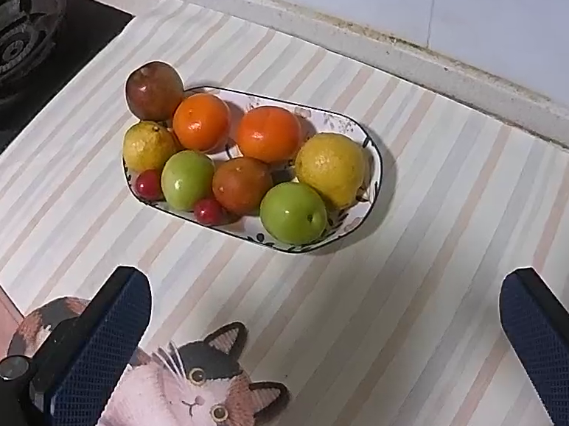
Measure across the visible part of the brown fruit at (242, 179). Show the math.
Real size ≈ 5.2 cm
Endpoints: (224, 208), (255, 160)
Size in the image = √((255 − 224)² + (208 − 160)²) = 57 px
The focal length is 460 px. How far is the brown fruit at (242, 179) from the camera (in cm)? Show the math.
Depth = focal length × real size / size in the image = 460 × 5.2 / 57 = 42.0 cm
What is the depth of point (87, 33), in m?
0.641
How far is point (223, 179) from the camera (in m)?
0.404
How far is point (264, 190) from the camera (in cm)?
40.7
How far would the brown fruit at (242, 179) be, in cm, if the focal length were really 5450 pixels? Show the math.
Depth = focal length × real size / size in the image = 5450 × 5.2 / 57 = 497.2 cm
